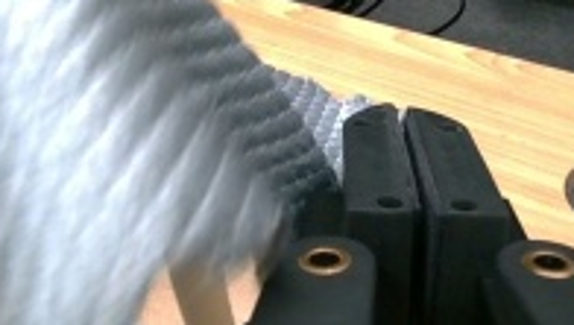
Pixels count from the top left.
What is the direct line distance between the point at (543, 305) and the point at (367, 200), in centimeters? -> 2.5cm
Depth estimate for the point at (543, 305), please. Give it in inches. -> 2.5in
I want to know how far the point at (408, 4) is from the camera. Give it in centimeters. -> 161.1cm
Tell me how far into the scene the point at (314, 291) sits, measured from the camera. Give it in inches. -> 2.6in
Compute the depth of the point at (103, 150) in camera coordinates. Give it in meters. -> 0.067m
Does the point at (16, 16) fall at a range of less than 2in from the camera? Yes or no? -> no
